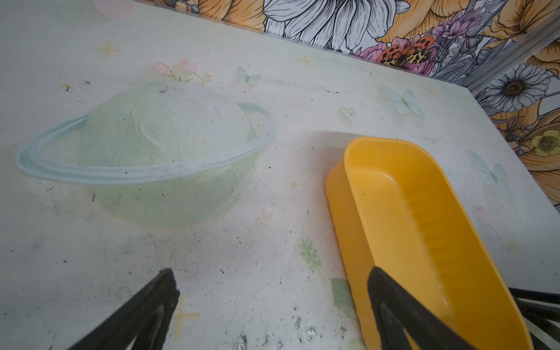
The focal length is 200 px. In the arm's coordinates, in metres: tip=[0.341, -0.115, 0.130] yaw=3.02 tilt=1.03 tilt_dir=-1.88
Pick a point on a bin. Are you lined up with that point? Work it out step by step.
Bin: at (409, 212)
Where the gripper would land, going straight down: (236, 289)
Offset right in the image ≈ 0.255 m
Offset up in the image ≈ 0.095 m
Image right, in the arm's axes = (cos(yaw), sin(yaw)) = (cos(3.02), sin(3.02)) = (-0.993, 0.121)
Image up, in the arm's axes = (-sin(yaw), cos(yaw)) = (-0.121, -0.993)
Move = offset right · image right + offset up · image up = 0.255 · (-0.993, 0.121) + 0.095 · (-0.121, -0.993) = (-0.265, -0.063) m
Goal = tip + move = (0.341, -0.115) + (-0.265, -0.063) = (0.076, -0.178) m
Distance to move = √((-0.265)² + (-0.063)²) = 0.272 m
Lined up (within 0.02 m)? 0.272 ≥ 0.02, so no
